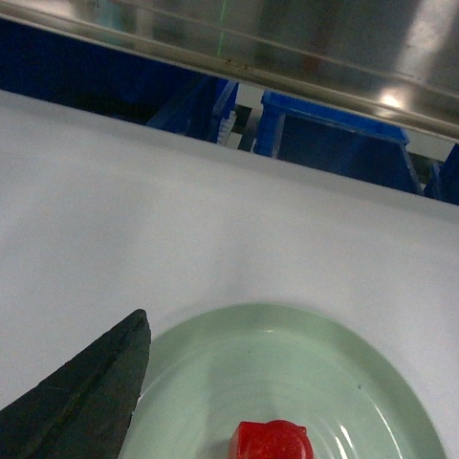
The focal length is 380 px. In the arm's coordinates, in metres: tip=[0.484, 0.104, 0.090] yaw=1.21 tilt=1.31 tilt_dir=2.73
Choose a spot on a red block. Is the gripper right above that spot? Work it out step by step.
Red block: at (272, 442)
Going straight down, the gripper lands at: (258, 421)
Offset right in the image ≈ 0.005 m
Offset up in the image ≈ -0.008 m
Image right, in the arm's axes = (cos(yaw), sin(yaw)) = (cos(1.21), sin(1.21)) = (0.353, 0.936)
Image up, in the arm's axes = (-sin(yaw), cos(yaw)) = (-0.936, 0.353)
Move = offset right × image right + offset up × image up = 0.005 × (0.353, 0.936) + (-0.008) × (-0.936, 0.353) = (0.009, 0.002) m
New position = tip + move = (0.484, 0.104) + (0.009, 0.002) = (0.493, 0.106) m
Distance to move = √(0.009² + 0.002²) = 0.009 m
Lined up (within 0.02 m)? 0.009 < 0.02, so yes
